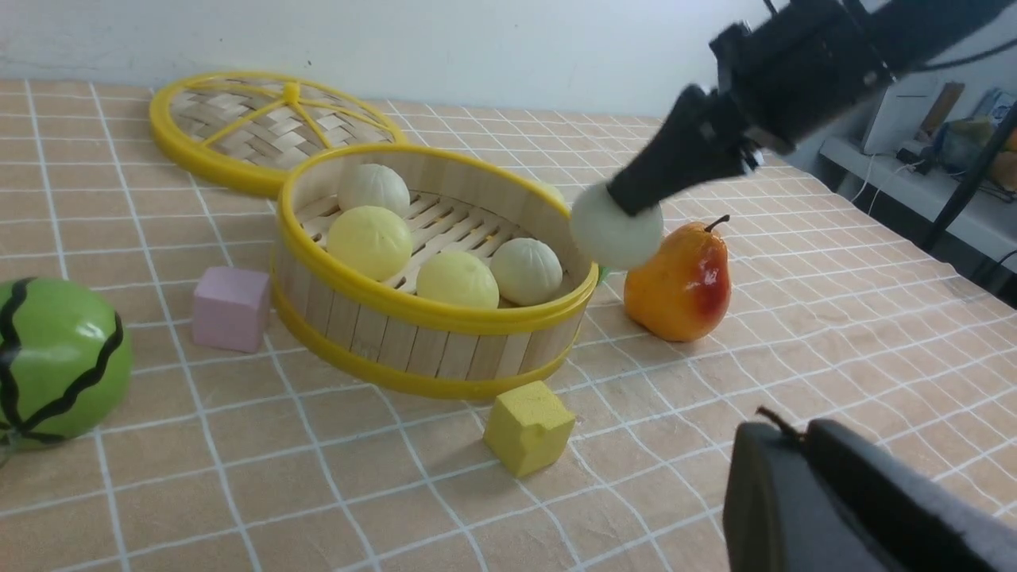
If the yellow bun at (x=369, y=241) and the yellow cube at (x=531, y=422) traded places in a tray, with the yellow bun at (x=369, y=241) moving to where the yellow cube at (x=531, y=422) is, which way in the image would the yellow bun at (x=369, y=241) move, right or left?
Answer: right
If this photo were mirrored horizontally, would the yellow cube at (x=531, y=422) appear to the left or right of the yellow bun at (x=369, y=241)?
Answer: left
